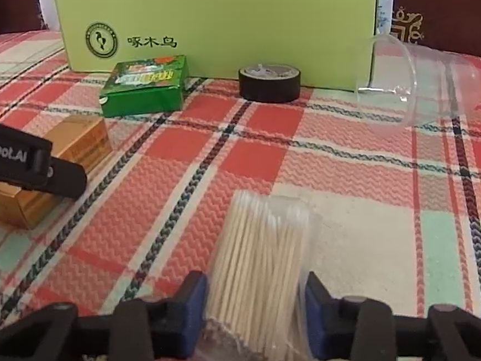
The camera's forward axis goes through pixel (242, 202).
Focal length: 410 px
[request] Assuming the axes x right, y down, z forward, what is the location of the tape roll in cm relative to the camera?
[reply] [1.0, -7.0, 29.0]
